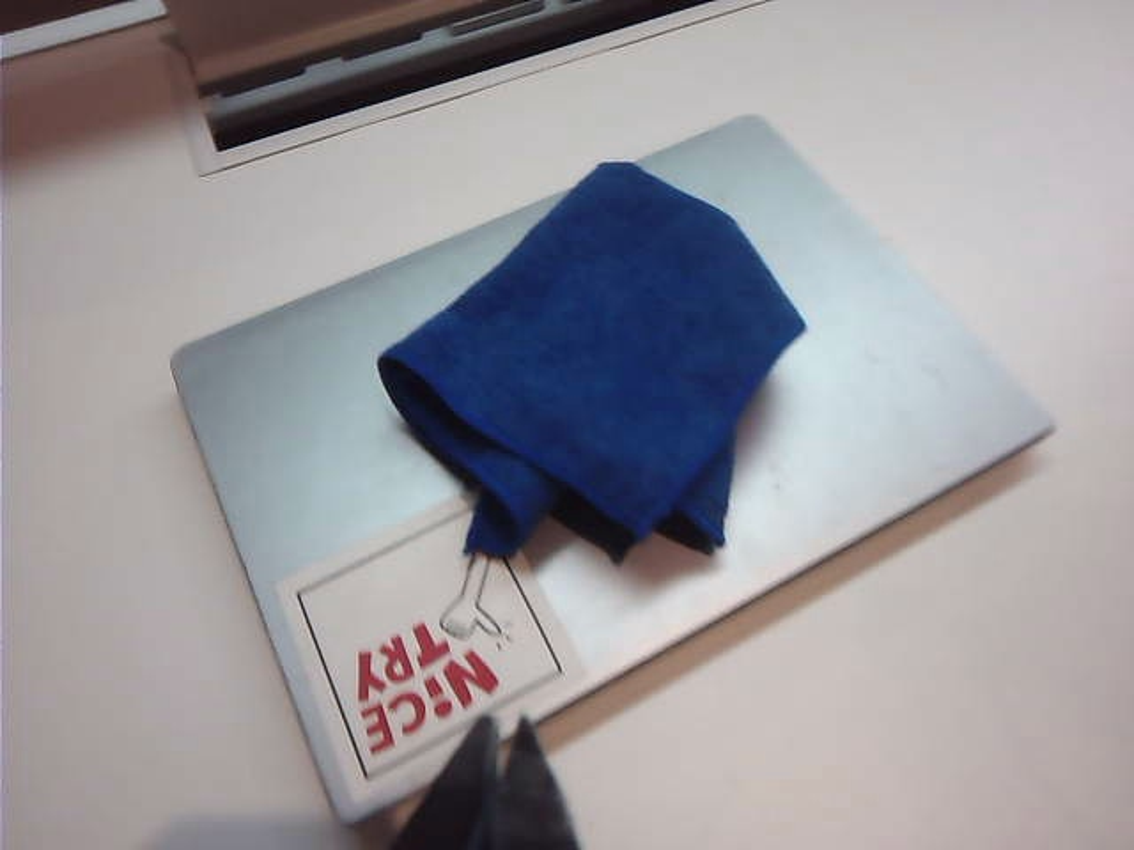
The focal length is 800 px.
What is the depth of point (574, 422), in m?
0.295
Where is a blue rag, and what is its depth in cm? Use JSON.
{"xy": [585, 381], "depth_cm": 30.8}
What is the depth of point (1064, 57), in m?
0.483
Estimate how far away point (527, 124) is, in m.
0.466
